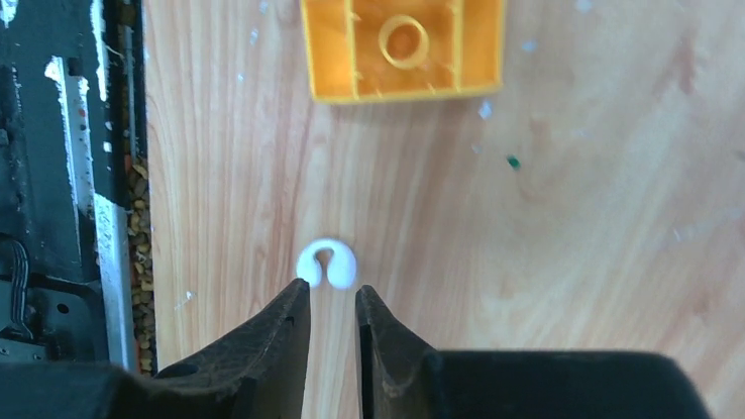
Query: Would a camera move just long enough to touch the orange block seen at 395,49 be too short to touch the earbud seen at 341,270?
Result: yes
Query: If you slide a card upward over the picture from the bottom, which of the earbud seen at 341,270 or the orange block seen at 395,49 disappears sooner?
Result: the earbud
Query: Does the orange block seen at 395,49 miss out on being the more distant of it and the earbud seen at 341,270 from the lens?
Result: yes
